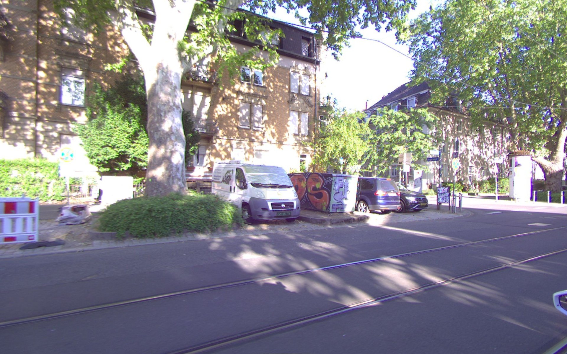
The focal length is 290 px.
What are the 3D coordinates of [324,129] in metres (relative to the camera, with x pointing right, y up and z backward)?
(3.57, 4.49, -27.12)

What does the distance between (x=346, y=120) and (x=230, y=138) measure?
961cm

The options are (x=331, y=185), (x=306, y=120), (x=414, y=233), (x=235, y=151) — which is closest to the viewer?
(x=414, y=233)

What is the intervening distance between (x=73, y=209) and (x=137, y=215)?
3.92 meters

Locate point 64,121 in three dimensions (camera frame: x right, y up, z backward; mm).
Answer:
(-13318, 3341, -17507)

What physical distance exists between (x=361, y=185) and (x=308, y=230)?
4968 mm

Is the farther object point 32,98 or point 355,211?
point 32,98

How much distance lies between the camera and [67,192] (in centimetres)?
1506

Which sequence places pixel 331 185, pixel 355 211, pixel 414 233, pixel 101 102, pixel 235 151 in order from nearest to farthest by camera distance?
1. pixel 414 233
2. pixel 331 185
3. pixel 355 211
4. pixel 101 102
5. pixel 235 151

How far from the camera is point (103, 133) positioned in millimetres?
14757

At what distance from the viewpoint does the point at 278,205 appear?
33.2 feet

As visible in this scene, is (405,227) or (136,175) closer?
(405,227)

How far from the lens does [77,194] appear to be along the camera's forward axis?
15.3 m

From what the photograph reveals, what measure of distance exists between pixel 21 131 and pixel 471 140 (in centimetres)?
4789

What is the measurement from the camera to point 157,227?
7.81 metres

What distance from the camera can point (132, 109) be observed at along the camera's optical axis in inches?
613

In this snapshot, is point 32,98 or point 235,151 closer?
point 32,98

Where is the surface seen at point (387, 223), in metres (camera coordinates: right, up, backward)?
(3.78, -1.58, -10.85)

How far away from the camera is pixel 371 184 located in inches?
519

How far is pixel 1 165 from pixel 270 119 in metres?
16.8

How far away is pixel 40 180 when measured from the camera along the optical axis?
46.5ft

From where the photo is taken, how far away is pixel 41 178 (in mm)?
15935

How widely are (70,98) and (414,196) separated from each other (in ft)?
68.2
